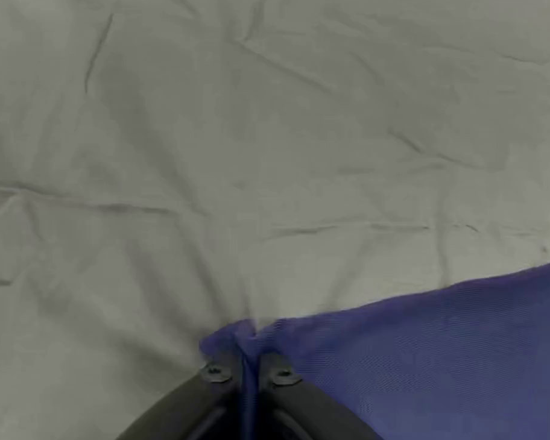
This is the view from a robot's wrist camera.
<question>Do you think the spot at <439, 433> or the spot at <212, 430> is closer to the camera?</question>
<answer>the spot at <212, 430></answer>
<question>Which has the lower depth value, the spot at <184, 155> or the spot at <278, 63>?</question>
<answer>the spot at <184, 155></answer>
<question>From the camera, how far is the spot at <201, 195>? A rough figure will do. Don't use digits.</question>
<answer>one hundred nineteen millimetres</answer>
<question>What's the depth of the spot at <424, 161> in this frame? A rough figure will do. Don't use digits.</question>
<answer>one hundred forty-two millimetres</answer>
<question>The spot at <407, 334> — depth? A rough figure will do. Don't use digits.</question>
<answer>one hundred fourteen millimetres</answer>
